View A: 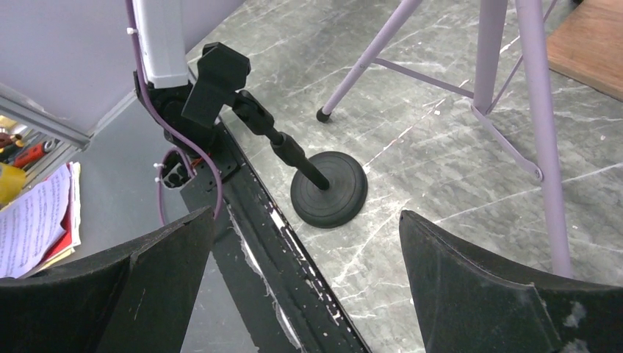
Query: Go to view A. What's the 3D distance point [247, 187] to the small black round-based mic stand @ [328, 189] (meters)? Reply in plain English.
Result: Around 0.145 m.
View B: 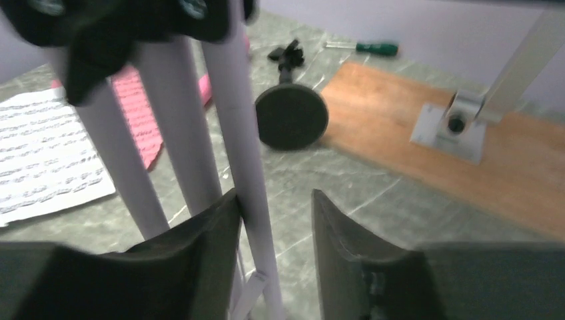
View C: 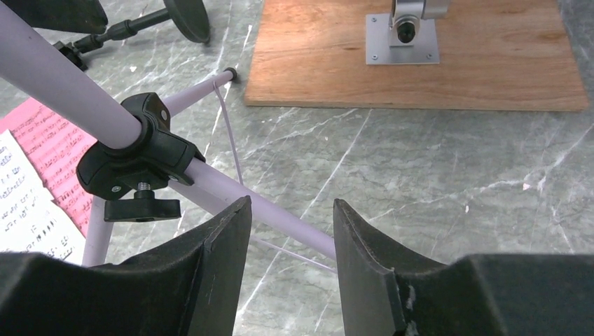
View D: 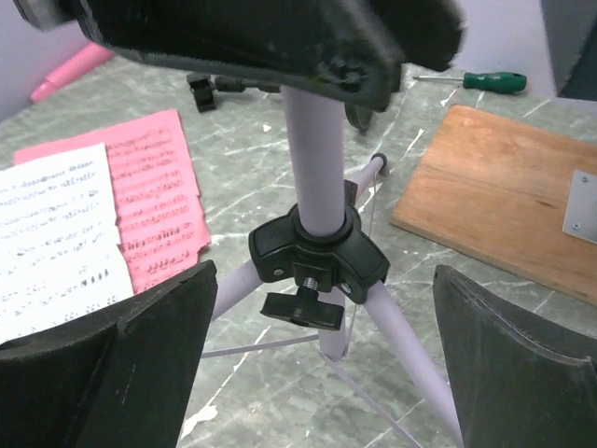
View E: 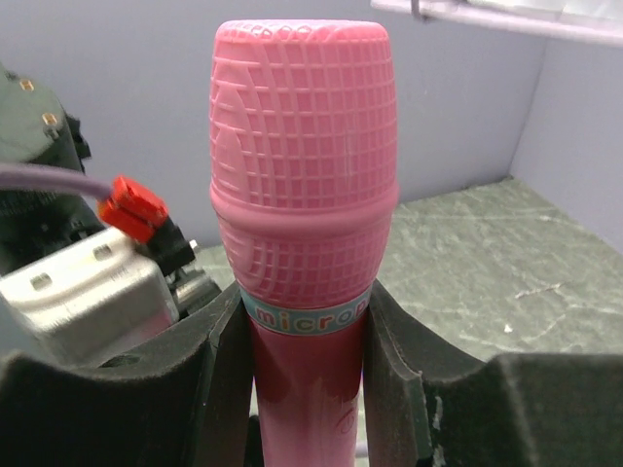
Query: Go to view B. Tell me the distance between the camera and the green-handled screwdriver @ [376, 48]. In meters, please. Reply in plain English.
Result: Estimated at 0.603 m.
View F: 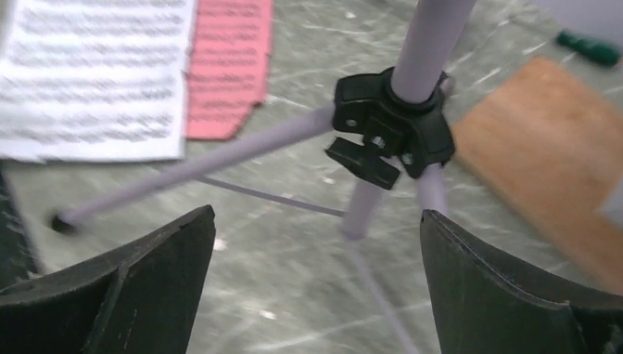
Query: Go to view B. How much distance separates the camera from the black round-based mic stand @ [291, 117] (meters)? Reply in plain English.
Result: 0.401 m from the camera.
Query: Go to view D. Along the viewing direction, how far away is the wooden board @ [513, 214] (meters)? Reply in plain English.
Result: About 0.420 m.
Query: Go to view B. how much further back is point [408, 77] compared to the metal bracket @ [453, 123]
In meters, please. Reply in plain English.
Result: 0.156 m farther.
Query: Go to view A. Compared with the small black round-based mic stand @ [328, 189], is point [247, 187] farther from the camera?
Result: yes
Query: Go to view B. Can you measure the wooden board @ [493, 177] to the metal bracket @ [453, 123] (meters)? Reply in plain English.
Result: Just about 0.092 m.
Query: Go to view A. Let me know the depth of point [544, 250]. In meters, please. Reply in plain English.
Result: Somewhere near 0.328 m.
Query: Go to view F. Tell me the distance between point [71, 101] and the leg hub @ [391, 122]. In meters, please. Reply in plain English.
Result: Looks like 0.390 m.
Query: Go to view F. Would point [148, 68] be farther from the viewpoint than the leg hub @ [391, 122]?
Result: yes
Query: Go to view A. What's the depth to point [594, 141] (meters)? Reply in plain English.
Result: The camera is 0.348 m from point [594, 141].
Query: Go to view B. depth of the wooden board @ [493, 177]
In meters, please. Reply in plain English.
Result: Close to 0.401 m.
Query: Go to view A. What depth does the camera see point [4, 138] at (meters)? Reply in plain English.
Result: I'd estimate 0.825 m.
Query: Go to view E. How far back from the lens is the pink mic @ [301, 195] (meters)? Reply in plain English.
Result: 0.084 m.
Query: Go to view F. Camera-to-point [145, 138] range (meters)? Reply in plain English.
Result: It's about 0.417 m away.
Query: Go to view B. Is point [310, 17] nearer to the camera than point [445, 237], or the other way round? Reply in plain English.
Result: Point [445, 237] is closer to the camera.
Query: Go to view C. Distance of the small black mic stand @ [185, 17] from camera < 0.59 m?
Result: yes
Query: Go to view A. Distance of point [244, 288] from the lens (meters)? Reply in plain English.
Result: It's about 0.435 m away.
